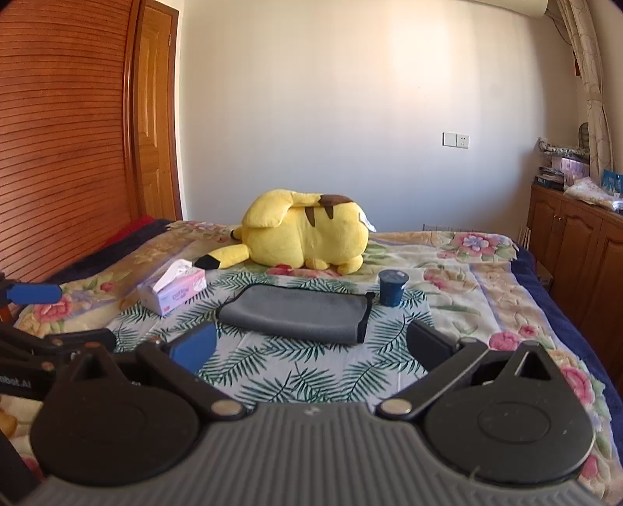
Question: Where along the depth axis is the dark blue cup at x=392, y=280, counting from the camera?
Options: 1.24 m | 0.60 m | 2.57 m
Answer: 0.60 m

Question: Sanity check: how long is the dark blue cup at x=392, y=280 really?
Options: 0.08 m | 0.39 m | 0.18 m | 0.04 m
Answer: 0.08 m

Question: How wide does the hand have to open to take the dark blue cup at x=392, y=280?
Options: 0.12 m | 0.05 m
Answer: 0.05 m

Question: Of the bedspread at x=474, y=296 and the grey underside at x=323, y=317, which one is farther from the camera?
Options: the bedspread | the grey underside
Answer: the bedspread

